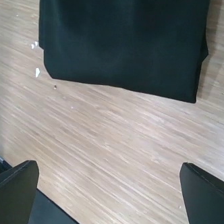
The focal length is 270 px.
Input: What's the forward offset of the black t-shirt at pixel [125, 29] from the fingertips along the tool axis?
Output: About 0.201 meters
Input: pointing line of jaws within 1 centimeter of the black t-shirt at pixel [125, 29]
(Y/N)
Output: N
